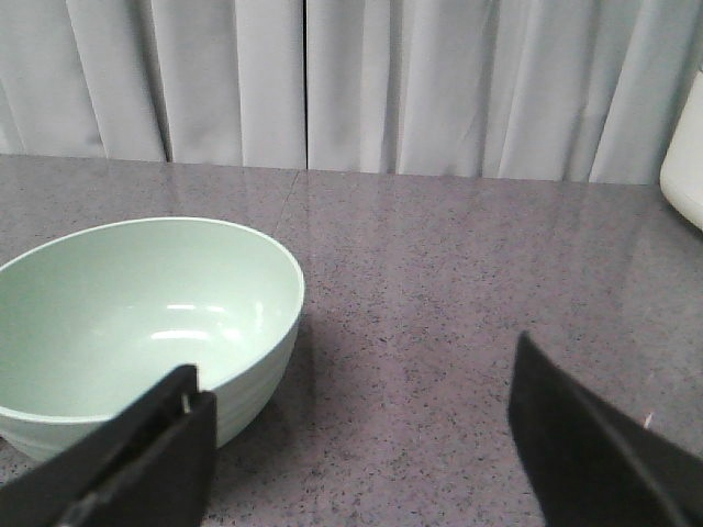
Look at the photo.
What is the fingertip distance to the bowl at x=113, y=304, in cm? 33.6 cm
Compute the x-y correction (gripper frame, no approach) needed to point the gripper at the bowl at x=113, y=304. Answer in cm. 17.8 cm to the left; 10.8 cm down
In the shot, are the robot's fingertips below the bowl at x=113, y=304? yes
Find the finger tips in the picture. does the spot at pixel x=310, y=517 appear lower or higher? lower
